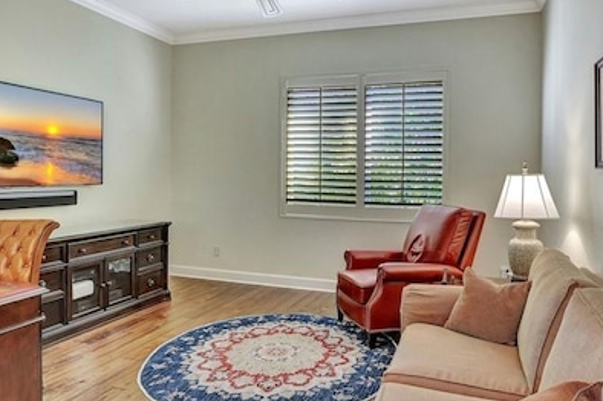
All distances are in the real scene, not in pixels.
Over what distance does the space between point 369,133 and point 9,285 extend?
11.3 ft

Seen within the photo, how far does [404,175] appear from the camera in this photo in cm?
484

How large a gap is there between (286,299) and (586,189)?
300 centimetres

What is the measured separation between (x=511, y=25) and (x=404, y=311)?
3.15 metres

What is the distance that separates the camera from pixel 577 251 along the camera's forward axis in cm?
274

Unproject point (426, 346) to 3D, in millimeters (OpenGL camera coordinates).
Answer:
(568, -657, -2235)

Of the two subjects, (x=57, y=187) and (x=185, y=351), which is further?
(x=57, y=187)

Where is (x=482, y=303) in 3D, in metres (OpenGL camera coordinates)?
(0.90, -0.51, -2.41)

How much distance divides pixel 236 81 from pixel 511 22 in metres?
2.91

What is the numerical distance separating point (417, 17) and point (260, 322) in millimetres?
3176

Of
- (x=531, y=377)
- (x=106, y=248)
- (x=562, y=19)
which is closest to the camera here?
(x=531, y=377)

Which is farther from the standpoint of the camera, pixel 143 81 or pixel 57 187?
pixel 143 81

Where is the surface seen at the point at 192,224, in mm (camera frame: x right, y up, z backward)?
(-1238, -263, -5826)

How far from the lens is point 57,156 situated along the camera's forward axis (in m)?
4.35

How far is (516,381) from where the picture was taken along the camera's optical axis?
1.89 metres

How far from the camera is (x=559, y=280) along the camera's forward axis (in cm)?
193

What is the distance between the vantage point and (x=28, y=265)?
8.99 ft

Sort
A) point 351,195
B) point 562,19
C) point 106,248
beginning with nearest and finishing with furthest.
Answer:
point 562,19 → point 106,248 → point 351,195

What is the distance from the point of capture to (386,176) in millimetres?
4908

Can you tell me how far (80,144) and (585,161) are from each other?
4041 mm

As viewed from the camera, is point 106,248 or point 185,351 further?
point 106,248

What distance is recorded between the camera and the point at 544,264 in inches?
90.0

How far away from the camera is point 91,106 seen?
4666 mm
